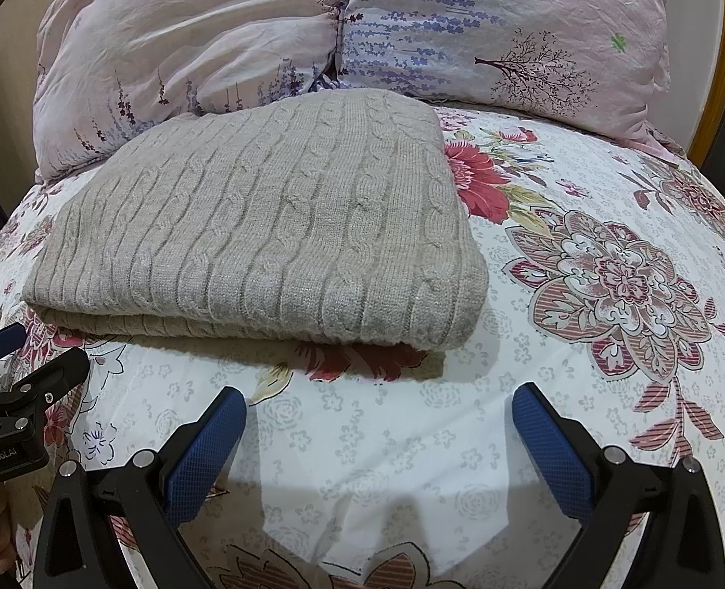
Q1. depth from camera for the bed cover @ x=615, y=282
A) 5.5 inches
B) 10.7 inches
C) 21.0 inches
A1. A

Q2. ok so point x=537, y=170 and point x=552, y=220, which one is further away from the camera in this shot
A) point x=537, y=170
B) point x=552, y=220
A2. A

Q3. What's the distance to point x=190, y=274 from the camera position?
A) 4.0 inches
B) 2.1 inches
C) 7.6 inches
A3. A

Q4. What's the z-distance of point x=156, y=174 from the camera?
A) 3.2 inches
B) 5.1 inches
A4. B

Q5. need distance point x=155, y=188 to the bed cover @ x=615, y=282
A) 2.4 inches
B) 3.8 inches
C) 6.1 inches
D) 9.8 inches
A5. D

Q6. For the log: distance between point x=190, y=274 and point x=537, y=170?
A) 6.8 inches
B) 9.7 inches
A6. B

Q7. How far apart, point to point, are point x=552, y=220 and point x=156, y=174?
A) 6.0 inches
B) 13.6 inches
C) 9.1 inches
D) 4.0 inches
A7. C

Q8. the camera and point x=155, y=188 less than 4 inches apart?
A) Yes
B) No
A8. B

